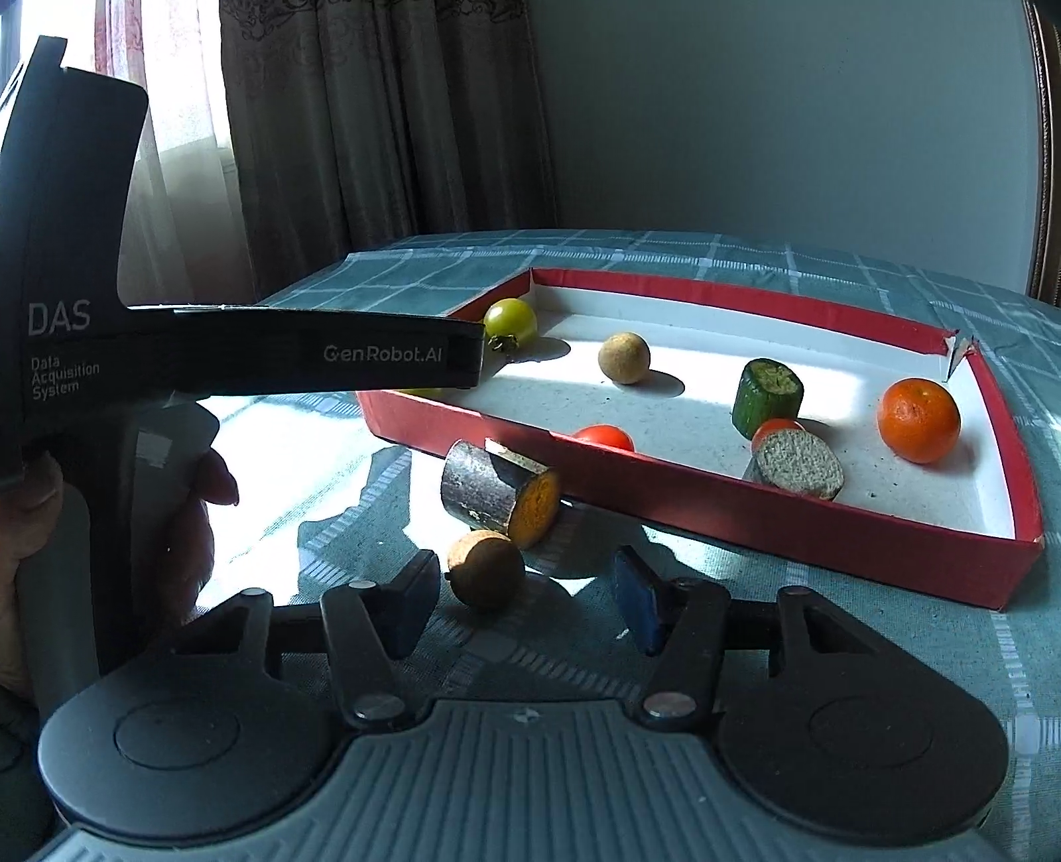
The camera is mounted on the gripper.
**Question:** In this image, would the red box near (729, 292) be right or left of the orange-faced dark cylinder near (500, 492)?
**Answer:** Right.

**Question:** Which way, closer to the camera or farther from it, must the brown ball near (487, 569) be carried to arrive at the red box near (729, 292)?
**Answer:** Farther.

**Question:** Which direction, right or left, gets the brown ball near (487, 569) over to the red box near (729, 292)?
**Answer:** Right.

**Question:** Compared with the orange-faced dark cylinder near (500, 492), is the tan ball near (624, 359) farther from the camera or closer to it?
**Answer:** Farther.

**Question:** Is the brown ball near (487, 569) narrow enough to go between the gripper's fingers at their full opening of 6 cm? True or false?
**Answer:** True.

